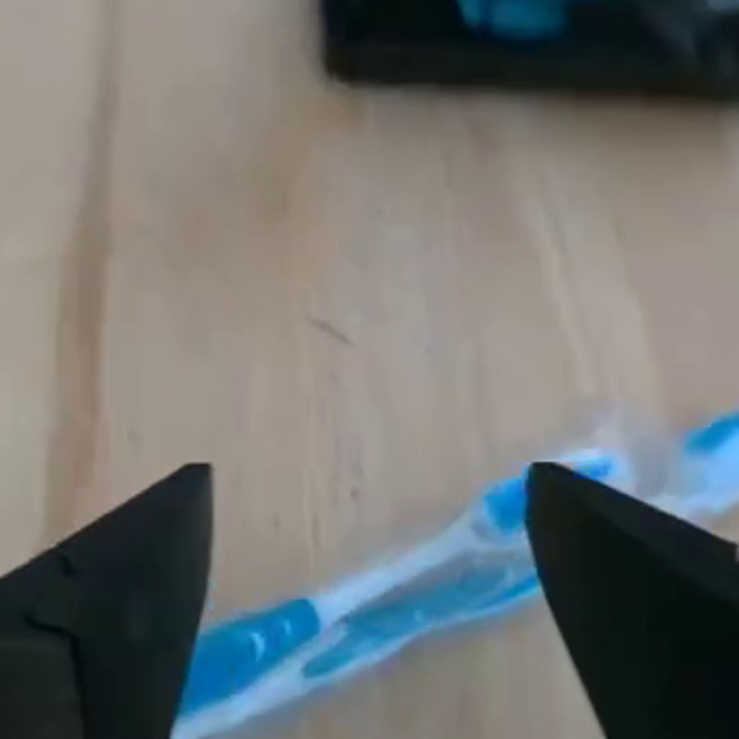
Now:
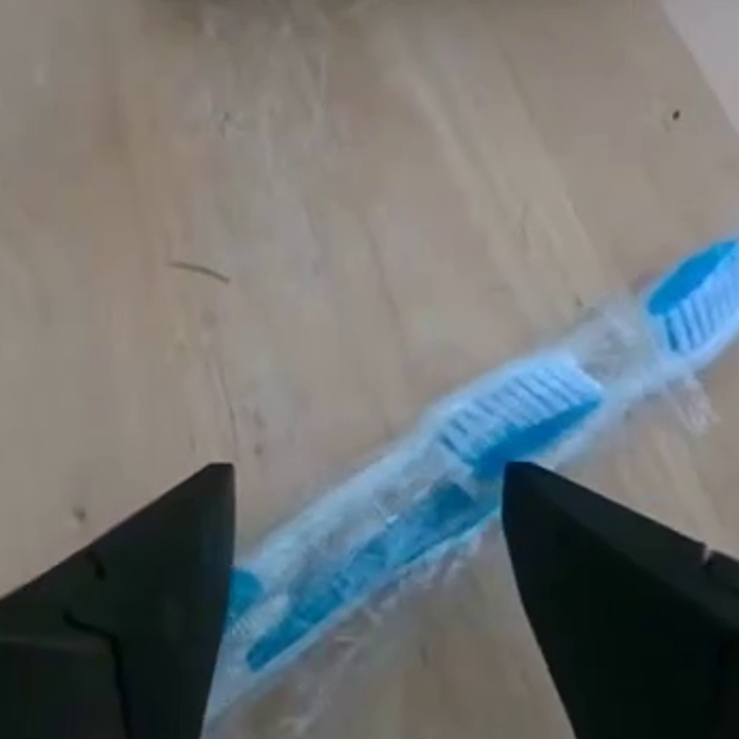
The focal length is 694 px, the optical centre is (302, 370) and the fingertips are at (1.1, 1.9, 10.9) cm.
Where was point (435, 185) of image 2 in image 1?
[535, 305]
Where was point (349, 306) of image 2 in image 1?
[449, 391]
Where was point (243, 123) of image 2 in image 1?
[386, 213]
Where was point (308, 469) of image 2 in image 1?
[394, 521]
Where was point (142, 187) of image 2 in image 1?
[293, 249]
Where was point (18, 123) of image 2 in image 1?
[196, 168]
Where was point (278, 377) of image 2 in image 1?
[381, 438]
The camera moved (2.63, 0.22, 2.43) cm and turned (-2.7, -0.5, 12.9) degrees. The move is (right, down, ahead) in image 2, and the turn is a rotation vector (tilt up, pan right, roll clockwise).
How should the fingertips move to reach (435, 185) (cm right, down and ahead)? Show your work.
Same point in image 1: (535, 305)
Lens distortion: small
With the camera's turn undone = (535, 305) rotated by (2.7, 0.5, -12.9) degrees = (519, 220)
Disparity in x = 519 - 435 = 84 px
Pixels from centre = 519 - 302 = 217 px
Depth = (focal length · move right - pixels from centre · move ahead) / disparity = (694 · 2.63 - 217 · 2.43) / 84 = (1825.22 - 527.31) / 84 = 1297.91 / 84 = 15.5 cm
Right of the camera = (x - centre x) · depth / focal length = (435 - 302) · 15.5 / 694 = 3.0 cm
Down from the camera = (y - centre y) · depth / focal length = (185 - 370) · 15.5 / 694 = -4.1 cm
Offset = (right, down, depth) - fingertips = (3.0, -4.1, 15.5) - (1.1, 1.9, 10.9) = (1.9, -6.0, 4.6) cm
Between the fingers? no
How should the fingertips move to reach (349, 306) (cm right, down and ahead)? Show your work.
Same point in image 1: (449, 391)
Lens distortion: small
With the camera's turn undone = (449, 391) rotated by (2.7, 0.5, -12.9) degrees = (453, 324)
Disparity in x = 453 - 349 = 104 px
Pixels from centre = 453 - 302 = 151 px
Depth = (focal length · move right - pixels from centre · move ahead) / disparity = (694 · 2.63 - 151 · 2.43) / 104 = (1825.22 - 366.93) / 104 = 1458.29 / 104 = 14.0 cm
Right of the camera = (x - centre x) · depth / focal length = (349 - 302) · 14.0 / 694 = 0.9 cm
Down from the camera = (y - centre y) · depth / focal length = (306 - 370) · 14.0 / 694 = -1.3 cm
Offset = (right, down, depth) - fingertips = (0.9, -1.3, 14.0) - (1.1, 1.9, 10.9) = (-0.2, -3.2, 3.1) cm
Between the fingers? no
